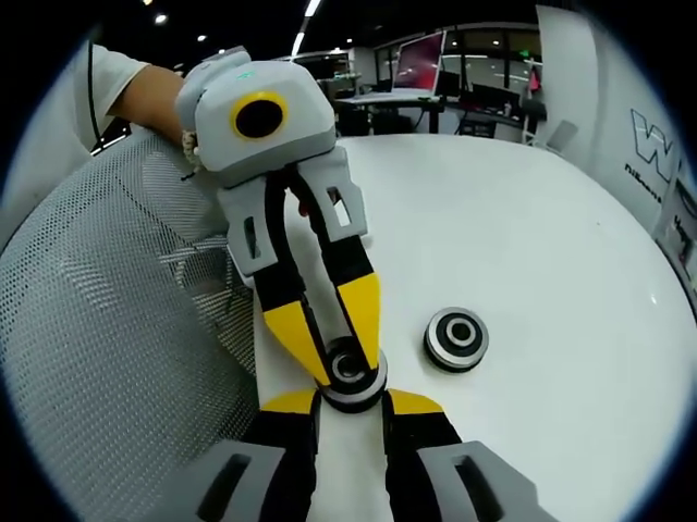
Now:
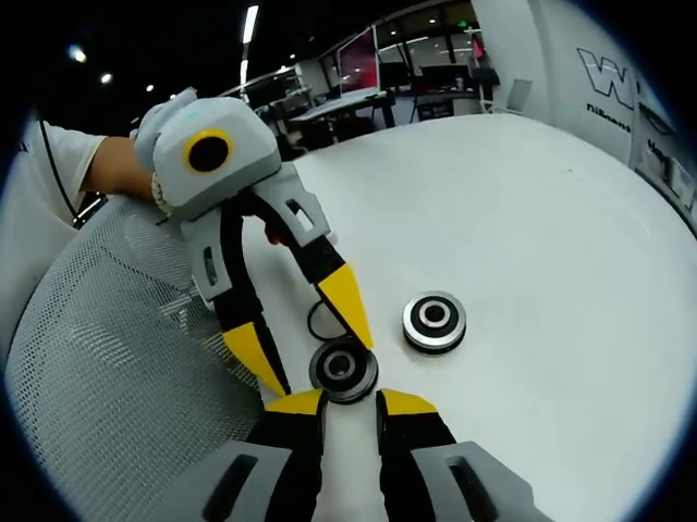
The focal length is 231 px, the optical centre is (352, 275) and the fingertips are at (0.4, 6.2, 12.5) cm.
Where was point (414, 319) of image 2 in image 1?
[439, 332]
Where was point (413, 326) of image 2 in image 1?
[437, 339]
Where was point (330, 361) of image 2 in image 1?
[340, 360]
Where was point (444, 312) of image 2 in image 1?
[470, 333]
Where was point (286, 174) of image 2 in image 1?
[335, 158]
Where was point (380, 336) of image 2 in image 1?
[399, 341]
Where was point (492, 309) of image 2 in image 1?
[511, 339]
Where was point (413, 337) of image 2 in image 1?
[435, 350]
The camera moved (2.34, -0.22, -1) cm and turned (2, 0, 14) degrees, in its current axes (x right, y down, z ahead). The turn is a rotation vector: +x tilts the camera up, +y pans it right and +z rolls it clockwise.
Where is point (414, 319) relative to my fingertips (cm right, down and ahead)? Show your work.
Match in image 1: (439, 332)
Lens distortion: too large to triangulate
Depth ≈ 14.2 cm
Right of the camera ≈ 4.0 cm
Down from the camera ≈ 2.8 cm
From the fingertips = (right, down, depth) - fingertips = (4.0, 2.8, 14.2) - (0.4, 6.2, 12.5) = (3.6, -3.4, 1.7) cm
Between the fingers? no
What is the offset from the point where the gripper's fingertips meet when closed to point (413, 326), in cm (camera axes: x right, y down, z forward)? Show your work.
Match in image 1: (437, 339)
Lens distortion: too large to triangulate
Depth ≈ 13.8 cm
Right of the camera ≈ 3.8 cm
Down from the camera ≈ 3.2 cm
From the fingertips = (right, down, depth) - fingertips = (3.8, 3.2, 13.8) - (0.4, 6.2, 12.5) = (3.4, -3.0, 1.3) cm
Between the fingers? no
